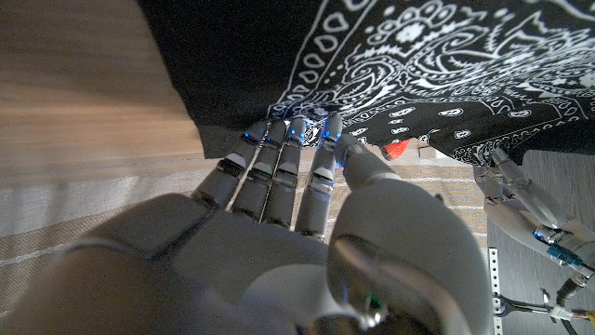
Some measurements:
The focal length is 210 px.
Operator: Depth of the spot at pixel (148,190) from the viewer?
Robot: I'd estimate 58.1 cm.
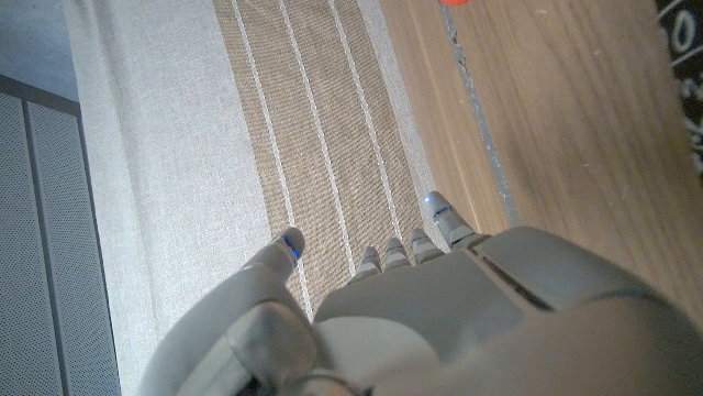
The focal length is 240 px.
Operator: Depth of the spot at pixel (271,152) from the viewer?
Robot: I'd estimate 56.9 cm.
